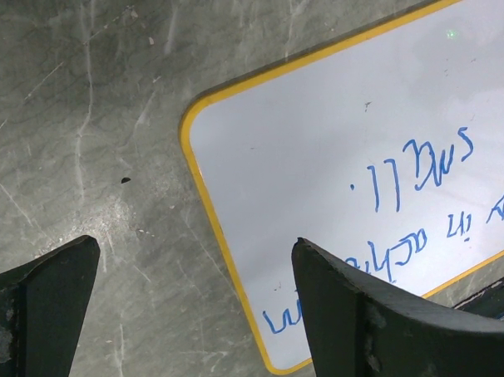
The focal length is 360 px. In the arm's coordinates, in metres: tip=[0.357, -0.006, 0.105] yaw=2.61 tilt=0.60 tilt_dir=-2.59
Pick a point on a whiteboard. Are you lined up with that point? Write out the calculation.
Whiteboard: at (373, 151)
Going straight down, the gripper lands at: (154, 177)
Offset right in the picture ≈ 0.171 m
Offset up in the picture ≈ 0.007 m
Picture right, in the arm's axes = (cos(yaw), sin(yaw)) = (cos(2.61), sin(2.61)) = (-0.862, 0.507)
Picture up, in the arm's axes = (-sin(yaw), cos(yaw)) = (-0.507, -0.862)
Move = offset right × picture right + offset up × picture up = 0.171 × (-0.862, 0.507) + 0.007 × (-0.507, -0.862) = (-0.151, 0.081) m
Goal = tip + move = (0.357, -0.006) + (-0.151, 0.081) = (0.206, 0.075) m
Distance to move = √((-0.151)² + 0.081²) = 0.171 m
Lined up (within 0.02 m)? 0.171 ≥ 0.02, so no
